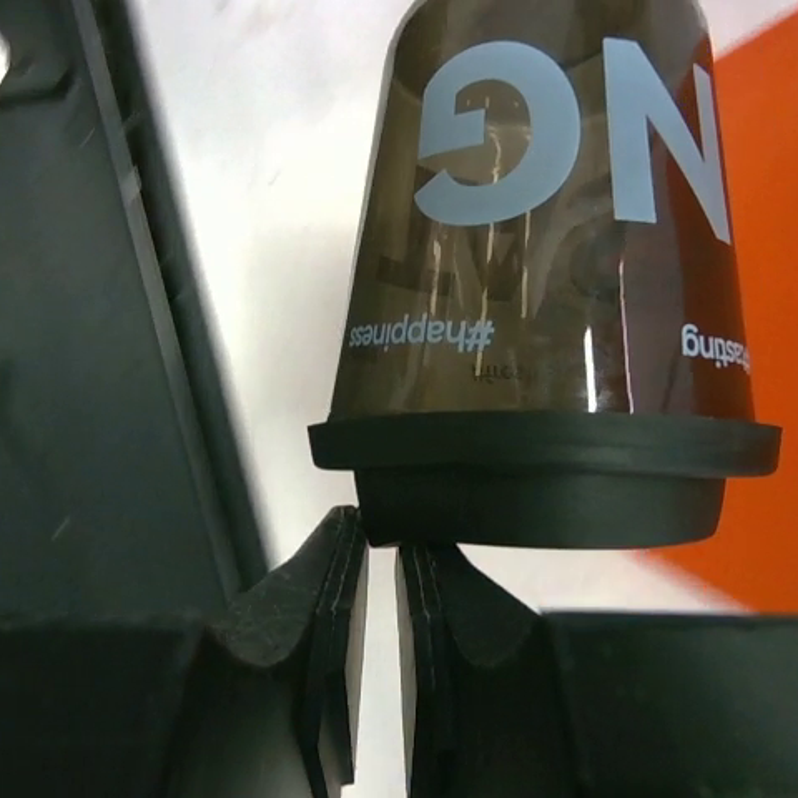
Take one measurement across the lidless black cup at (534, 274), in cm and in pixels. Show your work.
Actual size ~ 6.6 cm
Edge pixels: (354, 274), (735, 274)
Size in the image = 735 - 354 = 381 px
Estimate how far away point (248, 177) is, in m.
0.284
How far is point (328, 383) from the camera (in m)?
0.304
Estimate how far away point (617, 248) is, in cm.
10.1
